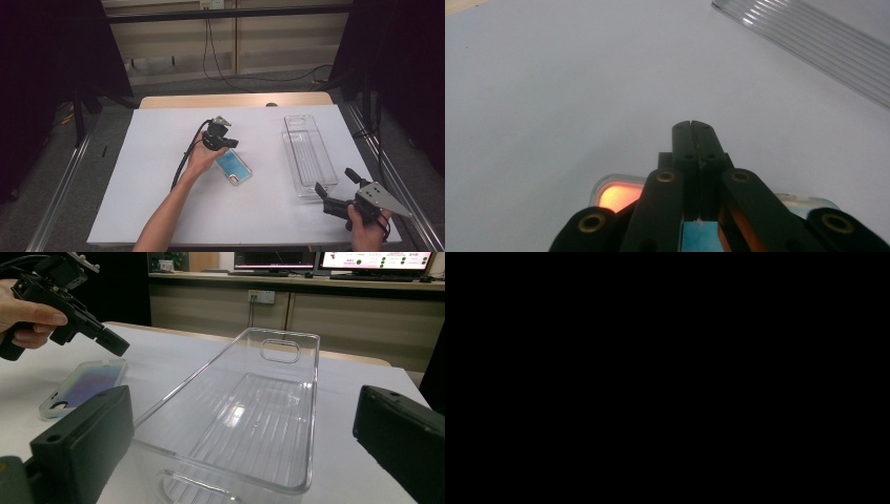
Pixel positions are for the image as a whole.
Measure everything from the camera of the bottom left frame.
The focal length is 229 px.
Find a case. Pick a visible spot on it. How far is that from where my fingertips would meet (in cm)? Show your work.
Where the fingertips would meet: at (240, 395), depth ≈ 11.2 cm
Case: at (79, 386), depth ≈ 31.8 cm
Ahead = object depth − fingertip depth = 31.8 − 11.2 = 20.6 cm
Right of the fingertips ≈ -20.9 cm
Down from the fingertips ≈ 0.4 cm
Straight-line distance = √(ahead² + right² + down²) = √(20.6² + (-20.9)² + 0.4²) = 29.3 cm
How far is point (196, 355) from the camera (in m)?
0.431
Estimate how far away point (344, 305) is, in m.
1.327
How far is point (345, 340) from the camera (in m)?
1.407
